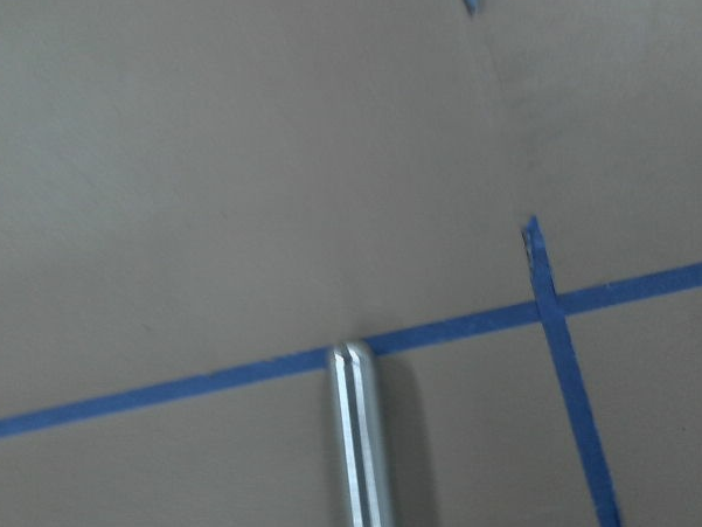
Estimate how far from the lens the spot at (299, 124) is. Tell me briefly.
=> Roughly 31.4 cm.
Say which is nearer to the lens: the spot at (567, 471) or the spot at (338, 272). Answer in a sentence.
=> The closer one is the spot at (567, 471).
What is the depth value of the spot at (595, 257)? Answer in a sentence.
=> The spot at (595, 257) sits about 26.1 cm away.
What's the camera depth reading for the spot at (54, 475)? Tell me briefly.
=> Approximately 30.8 cm.
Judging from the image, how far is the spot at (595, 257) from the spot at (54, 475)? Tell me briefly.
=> Straight line: 31.5 cm.
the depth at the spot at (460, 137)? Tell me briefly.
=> Maybe 29.0 cm.
